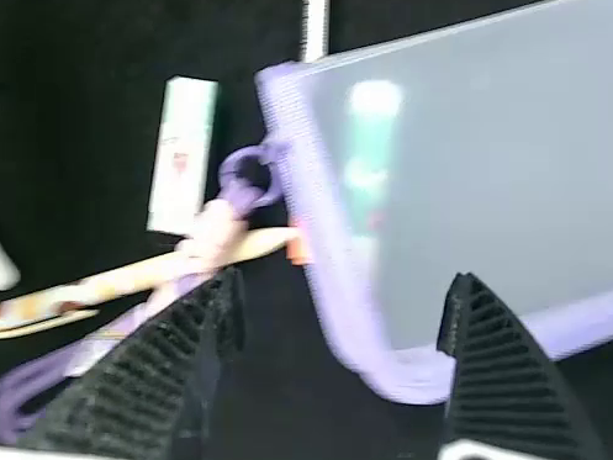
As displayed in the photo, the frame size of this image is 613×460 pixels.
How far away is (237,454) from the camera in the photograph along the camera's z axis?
0.750 ft

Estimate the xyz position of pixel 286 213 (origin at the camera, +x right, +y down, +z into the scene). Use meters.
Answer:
(-0.008, -0.007, 0.226)

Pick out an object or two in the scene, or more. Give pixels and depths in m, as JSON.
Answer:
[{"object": "pouch", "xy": [502, 172], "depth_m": 0.225}]

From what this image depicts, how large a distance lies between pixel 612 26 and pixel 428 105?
78 mm

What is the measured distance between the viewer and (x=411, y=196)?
224 mm

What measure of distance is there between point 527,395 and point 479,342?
1.5 cm

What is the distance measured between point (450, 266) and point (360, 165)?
5.4 cm

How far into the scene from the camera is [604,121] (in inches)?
8.83

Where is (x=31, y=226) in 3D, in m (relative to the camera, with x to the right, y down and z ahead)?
(-0.114, -0.002, 0.228)

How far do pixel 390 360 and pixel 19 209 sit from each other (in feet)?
0.531

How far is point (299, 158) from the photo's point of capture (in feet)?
0.722

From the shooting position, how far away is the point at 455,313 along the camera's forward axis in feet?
0.389

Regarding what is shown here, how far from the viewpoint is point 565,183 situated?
225mm

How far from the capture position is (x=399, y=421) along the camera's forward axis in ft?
0.744

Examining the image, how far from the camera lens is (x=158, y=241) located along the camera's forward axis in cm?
22.7
